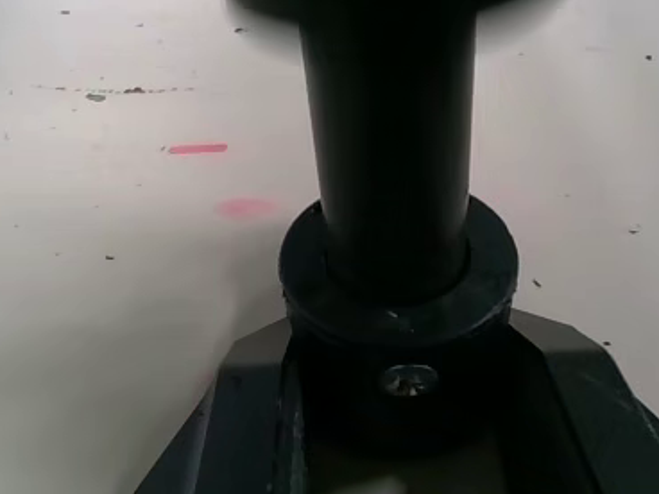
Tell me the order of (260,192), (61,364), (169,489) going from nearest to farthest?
(169,489)
(61,364)
(260,192)

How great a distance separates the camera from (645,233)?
0.122 m

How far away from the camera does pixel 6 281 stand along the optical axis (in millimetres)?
116

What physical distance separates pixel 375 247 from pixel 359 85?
19mm

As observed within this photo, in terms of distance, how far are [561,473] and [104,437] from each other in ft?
0.200

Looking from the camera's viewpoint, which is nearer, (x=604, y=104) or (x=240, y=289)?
(x=240, y=289)

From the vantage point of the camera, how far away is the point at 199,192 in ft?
0.427

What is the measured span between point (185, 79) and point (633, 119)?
9.4 centimetres

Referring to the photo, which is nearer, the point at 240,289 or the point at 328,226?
the point at 328,226

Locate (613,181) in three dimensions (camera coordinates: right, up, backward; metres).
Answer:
(0.053, 0.012, -0.131)

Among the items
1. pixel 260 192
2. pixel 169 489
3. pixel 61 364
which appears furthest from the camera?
pixel 260 192

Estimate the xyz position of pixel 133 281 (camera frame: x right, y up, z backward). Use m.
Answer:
(-0.032, -0.006, -0.115)

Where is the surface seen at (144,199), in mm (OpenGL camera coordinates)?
(-34, 9, -129)

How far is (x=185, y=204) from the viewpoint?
128 mm

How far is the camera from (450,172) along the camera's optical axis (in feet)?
0.229

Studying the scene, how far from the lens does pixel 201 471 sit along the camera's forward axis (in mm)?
65

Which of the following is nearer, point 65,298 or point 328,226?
point 328,226

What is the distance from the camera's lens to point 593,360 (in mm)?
75

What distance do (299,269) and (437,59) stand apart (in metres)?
0.032

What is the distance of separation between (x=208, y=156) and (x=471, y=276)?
7.2 cm

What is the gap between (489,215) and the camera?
0.087 meters

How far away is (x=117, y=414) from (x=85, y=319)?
0.019m

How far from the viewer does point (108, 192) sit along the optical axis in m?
0.131
